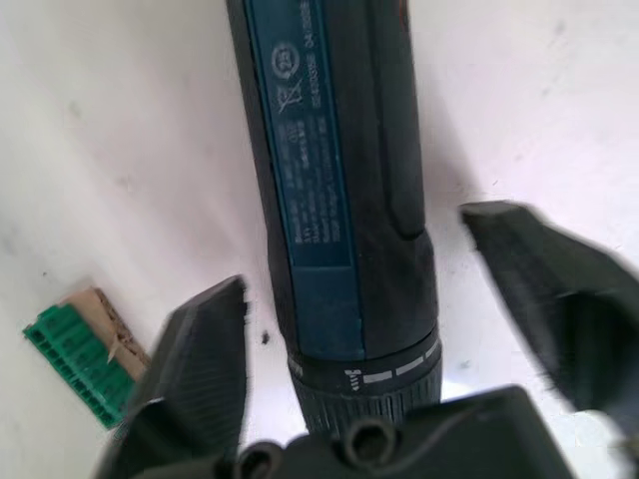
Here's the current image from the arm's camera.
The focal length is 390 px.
<question>Is the distance from the camera to the spot at x=309, y=269 smaller than the distance from the camera to the spot at x=71, y=294? (yes/no)</question>
<answer>Yes.</answer>
<question>Depth to the spot at x=92, y=233, please. In centimeters, please. Leave out the unit.</question>
<answer>12.3</answer>
<question>Tell which is farther away: the spot at x=209, y=171 or the spot at x=180, y=381.</question>
<answer>spot at x=209, y=171</answer>
